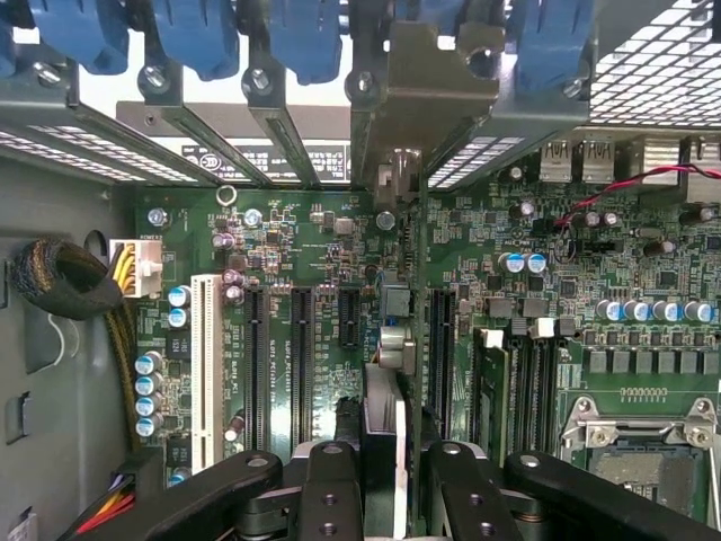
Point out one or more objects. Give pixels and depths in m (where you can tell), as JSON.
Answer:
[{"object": "silver metal bracket", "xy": [420, 106], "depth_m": 0.088}, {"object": "gpu", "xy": [383, 434]}]

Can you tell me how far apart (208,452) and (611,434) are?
0.179 meters

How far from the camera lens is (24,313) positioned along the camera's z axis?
139mm

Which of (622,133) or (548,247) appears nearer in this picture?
(622,133)

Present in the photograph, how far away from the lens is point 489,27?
3.08 inches

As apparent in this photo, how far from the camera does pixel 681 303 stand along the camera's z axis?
0.200m

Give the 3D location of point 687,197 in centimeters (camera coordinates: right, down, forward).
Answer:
(12.6, -3.0, 16.9)

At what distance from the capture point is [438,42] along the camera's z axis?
8.2cm

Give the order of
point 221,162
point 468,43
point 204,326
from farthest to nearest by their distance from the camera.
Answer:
point 204,326 > point 221,162 > point 468,43

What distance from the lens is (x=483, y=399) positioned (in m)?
0.192

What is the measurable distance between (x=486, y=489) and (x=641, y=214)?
166mm

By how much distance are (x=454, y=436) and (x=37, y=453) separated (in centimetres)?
16.0

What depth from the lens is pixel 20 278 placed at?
13.2cm

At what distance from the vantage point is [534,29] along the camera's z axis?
0.074 metres

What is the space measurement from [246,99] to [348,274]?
0.114 meters

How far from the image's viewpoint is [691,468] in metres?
0.203

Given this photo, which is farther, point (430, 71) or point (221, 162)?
point (221, 162)

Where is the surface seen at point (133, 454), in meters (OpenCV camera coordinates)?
(-0.098, 0.078, 0.191)
